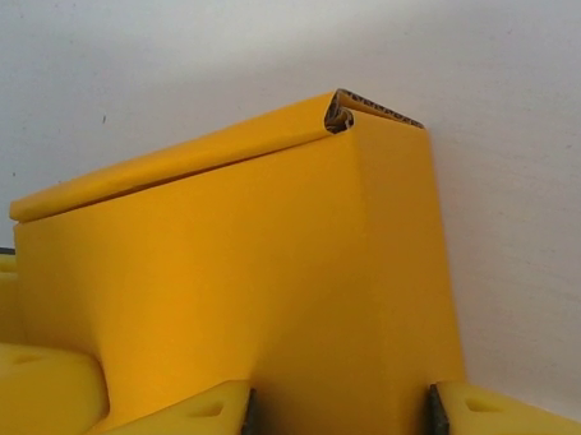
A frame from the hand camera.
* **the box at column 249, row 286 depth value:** 9.1 cm
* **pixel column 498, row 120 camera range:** 10.6 cm
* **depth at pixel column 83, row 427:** 12.3 cm
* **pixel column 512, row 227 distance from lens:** 10.5 cm
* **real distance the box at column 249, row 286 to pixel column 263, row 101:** 6.9 cm
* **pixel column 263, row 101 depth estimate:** 14.2 cm
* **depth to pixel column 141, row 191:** 10.8 cm
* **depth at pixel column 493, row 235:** 10.7 cm
